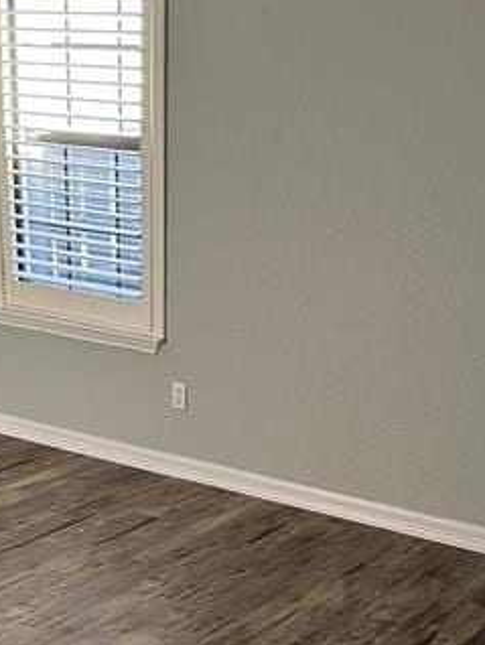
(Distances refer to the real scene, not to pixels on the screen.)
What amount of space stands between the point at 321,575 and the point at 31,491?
54.8 inches

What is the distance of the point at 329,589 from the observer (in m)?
3.50

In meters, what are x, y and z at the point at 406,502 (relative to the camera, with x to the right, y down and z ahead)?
(0.64, 0.70, 4.01)

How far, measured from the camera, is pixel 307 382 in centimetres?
418

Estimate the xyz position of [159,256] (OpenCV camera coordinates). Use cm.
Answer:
(-34, -26, 446)

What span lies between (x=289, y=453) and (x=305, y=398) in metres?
0.25

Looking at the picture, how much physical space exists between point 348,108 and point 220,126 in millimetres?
553

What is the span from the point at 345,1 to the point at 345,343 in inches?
47.5

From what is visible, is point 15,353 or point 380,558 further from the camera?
point 15,353

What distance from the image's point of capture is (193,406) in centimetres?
450

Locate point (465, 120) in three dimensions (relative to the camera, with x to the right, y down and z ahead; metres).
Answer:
(0.77, -0.68, 3.72)

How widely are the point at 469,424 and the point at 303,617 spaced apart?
3.37 feet

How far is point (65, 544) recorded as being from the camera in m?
3.83

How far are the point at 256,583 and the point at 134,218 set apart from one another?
5.69ft

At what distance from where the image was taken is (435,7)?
147 inches

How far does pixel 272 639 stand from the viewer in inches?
123

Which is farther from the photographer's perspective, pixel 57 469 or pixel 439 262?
pixel 57 469

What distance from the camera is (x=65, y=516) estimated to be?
4.11m

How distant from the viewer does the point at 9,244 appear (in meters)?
4.96

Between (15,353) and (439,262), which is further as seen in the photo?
(15,353)

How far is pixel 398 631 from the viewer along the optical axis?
10.5ft
